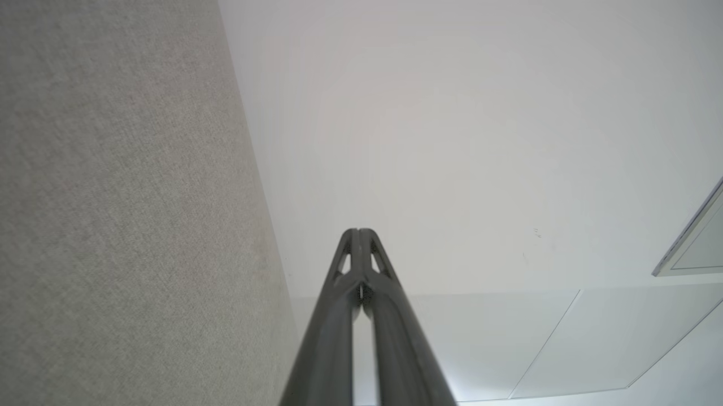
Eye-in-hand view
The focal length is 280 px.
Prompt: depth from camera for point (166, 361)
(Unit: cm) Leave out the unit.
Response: 18.8

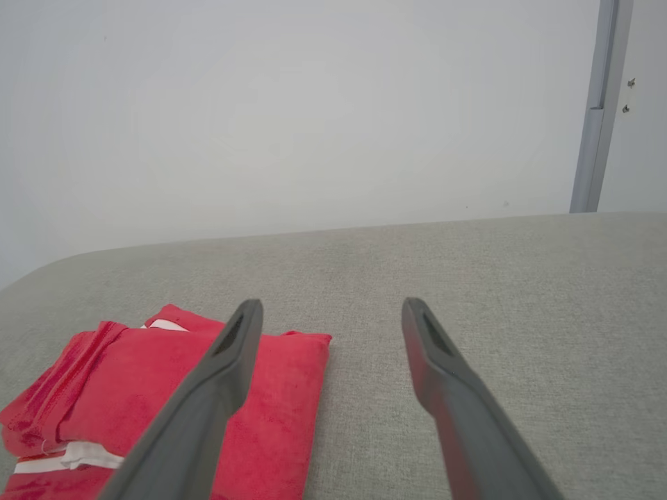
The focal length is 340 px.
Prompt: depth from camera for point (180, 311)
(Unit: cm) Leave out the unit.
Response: 33.6

